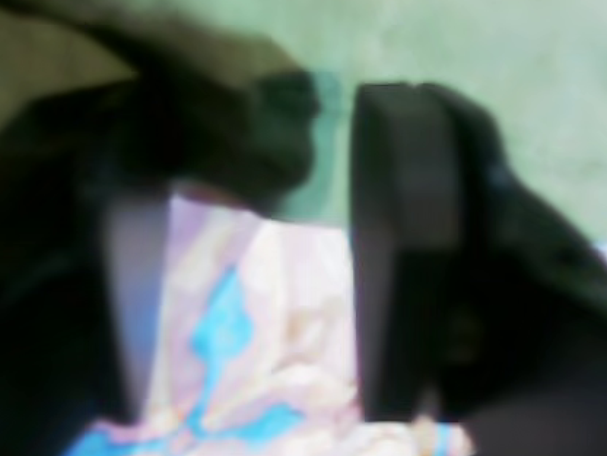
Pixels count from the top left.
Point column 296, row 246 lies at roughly 129 millimeters from the camera.
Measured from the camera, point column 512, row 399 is 88 millimeters away.
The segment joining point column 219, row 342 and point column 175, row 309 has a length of 13 millimeters.
